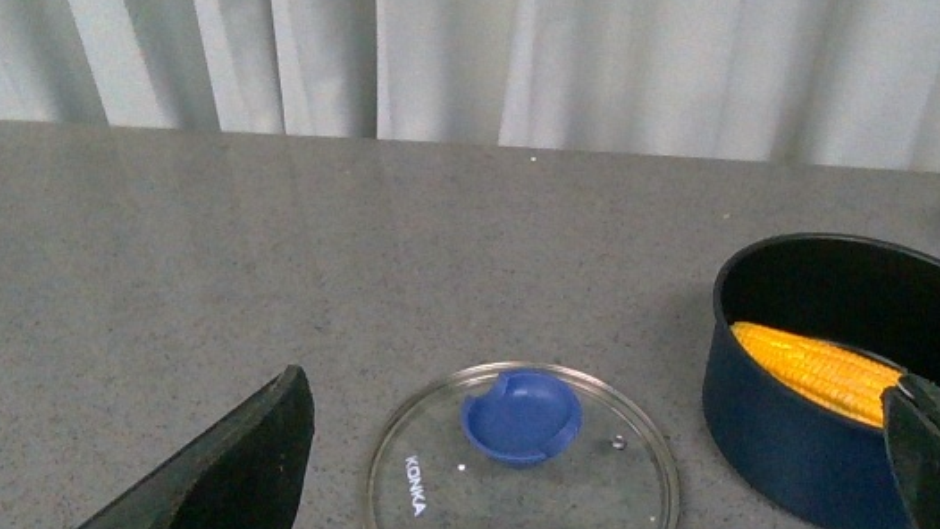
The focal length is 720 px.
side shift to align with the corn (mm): right by 158
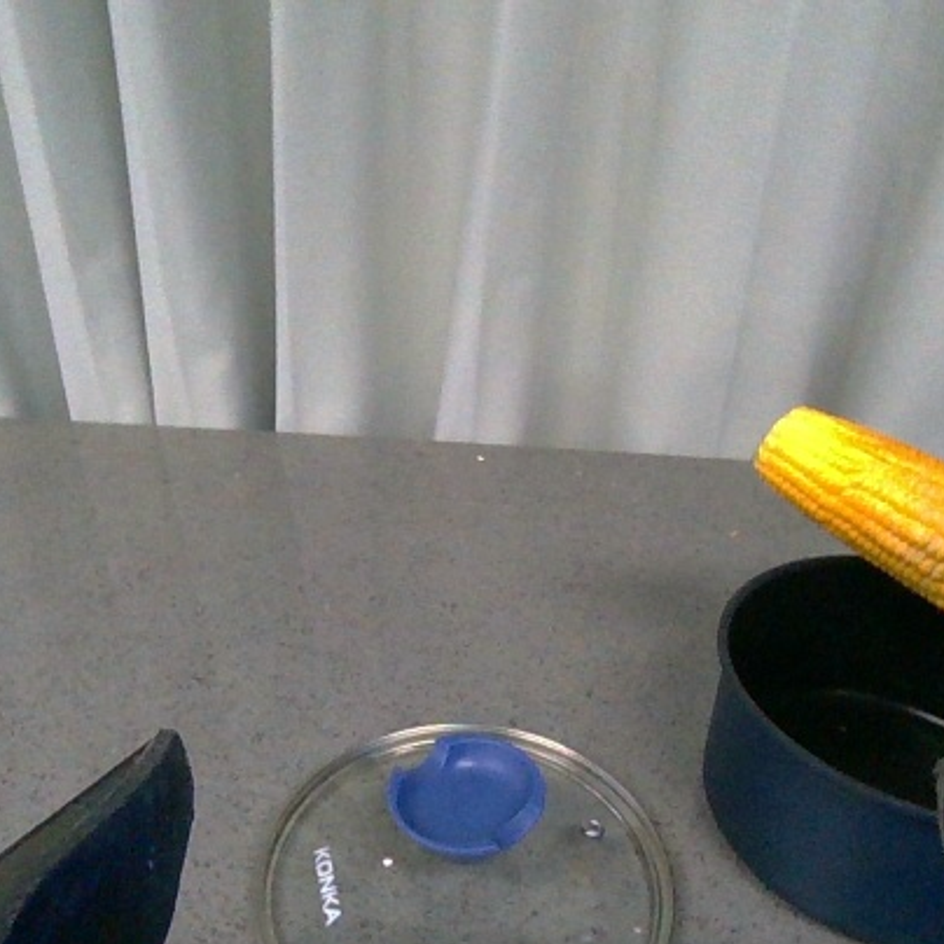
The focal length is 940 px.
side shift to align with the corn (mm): right by 162
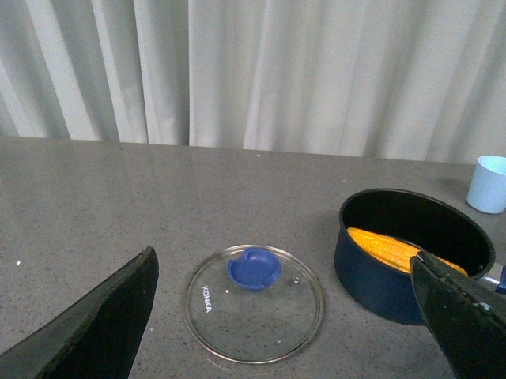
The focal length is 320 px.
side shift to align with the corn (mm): right by 163
